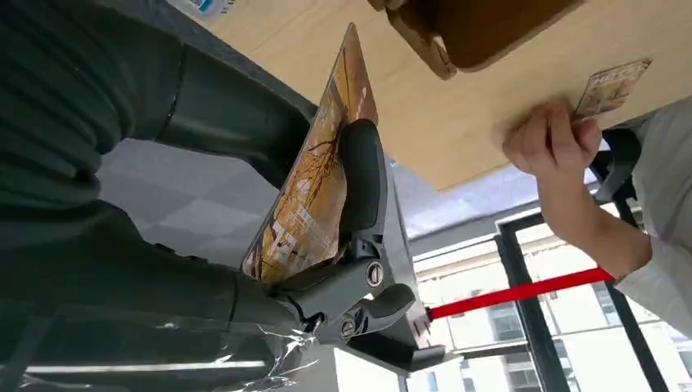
Of the spot at pixel (443, 208) and the spot at pixel (656, 30), which lies nearer to the camera? the spot at pixel (656, 30)
What's the distance to the spot at pixel (656, 211) from the camera position? around 0.708 meters
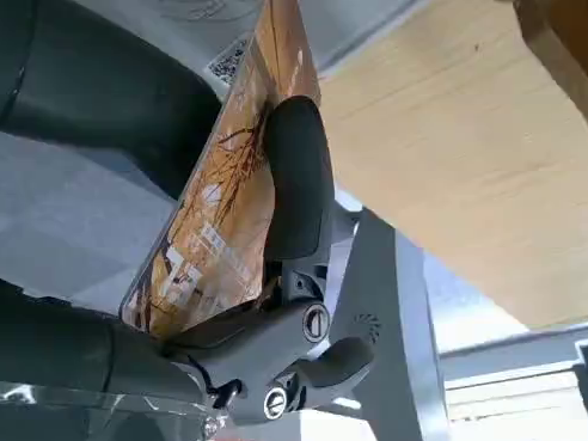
Of the spot at pixel (497, 151) and the spot at pixel (433, 87), which lies nearer to the camera? the spot at pixel (433, 87)
What's the distance to the spot at pixel (381, 81) from the camera position? around 0.216 meters
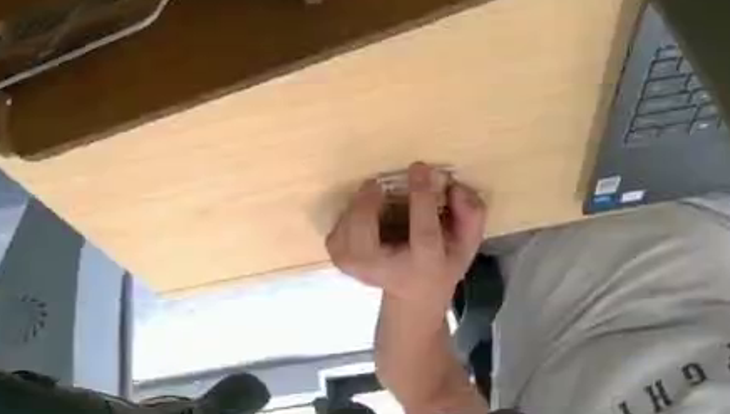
Of the spot at pixel (426, 168) and the spot at pixel (243, 253), which lies nearer to the camera? the spot at pixel (426, 168)
What's the distance to the card at (395, 210) from the camera position? around 0.551 meters
